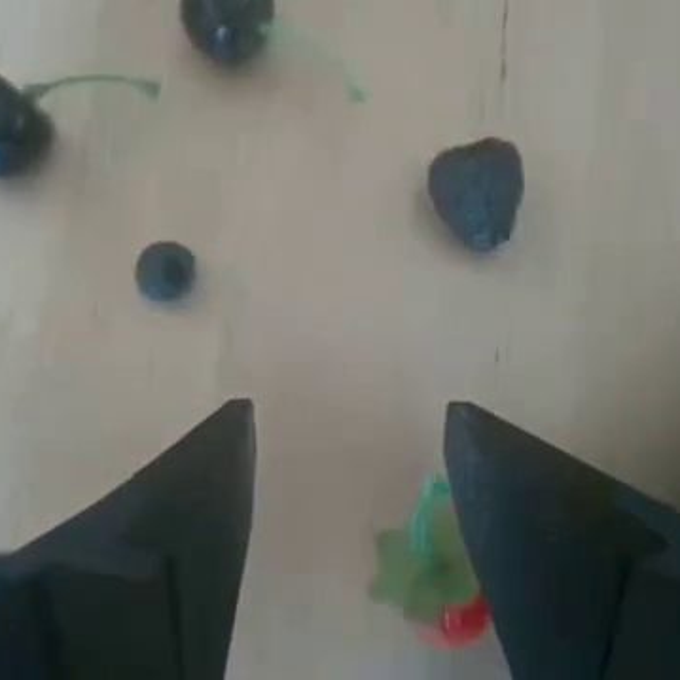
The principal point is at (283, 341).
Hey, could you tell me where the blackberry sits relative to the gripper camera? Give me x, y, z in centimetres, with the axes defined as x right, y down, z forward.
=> [4.7, -3.6, 15.0]
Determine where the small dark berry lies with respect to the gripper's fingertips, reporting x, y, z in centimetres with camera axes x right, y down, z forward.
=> [-4.0, -3.6, 4.6]
